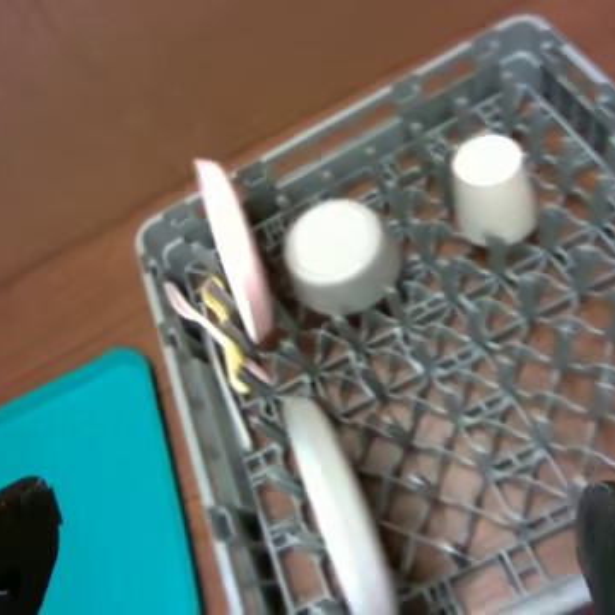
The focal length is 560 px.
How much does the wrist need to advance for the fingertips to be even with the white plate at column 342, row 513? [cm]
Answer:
17.2 cm
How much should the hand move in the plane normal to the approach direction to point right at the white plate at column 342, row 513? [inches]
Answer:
Right by 0.6 in and down by 6.8 in
